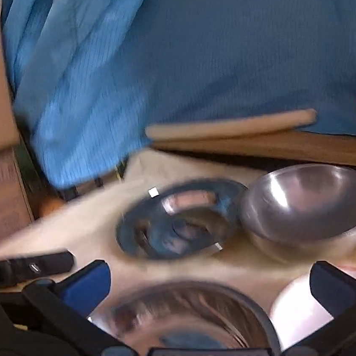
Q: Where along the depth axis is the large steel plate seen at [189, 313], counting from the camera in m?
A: It's about 0.206 m away.
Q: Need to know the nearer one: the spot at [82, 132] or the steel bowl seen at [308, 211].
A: the steel bowl seen at [308, 211]
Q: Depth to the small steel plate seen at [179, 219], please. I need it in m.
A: The depth is 0.372 m.
